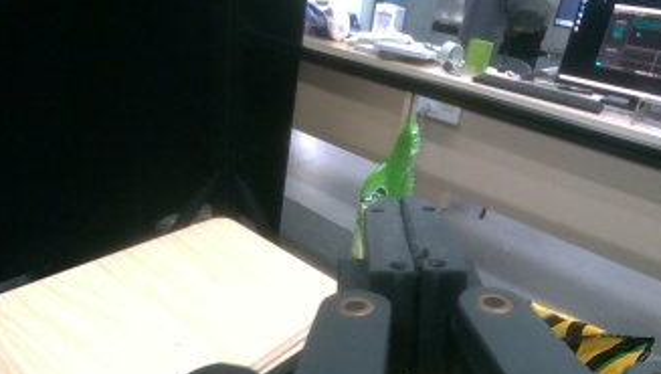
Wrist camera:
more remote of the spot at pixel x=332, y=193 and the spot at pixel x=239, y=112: spot at pixel x=332, y=193
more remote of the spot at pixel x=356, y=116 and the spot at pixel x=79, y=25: spot at pixel x=356, y=116
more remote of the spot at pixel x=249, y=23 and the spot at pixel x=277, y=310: spot at pixel x=249, y=23
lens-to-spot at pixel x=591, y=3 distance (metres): 1.52
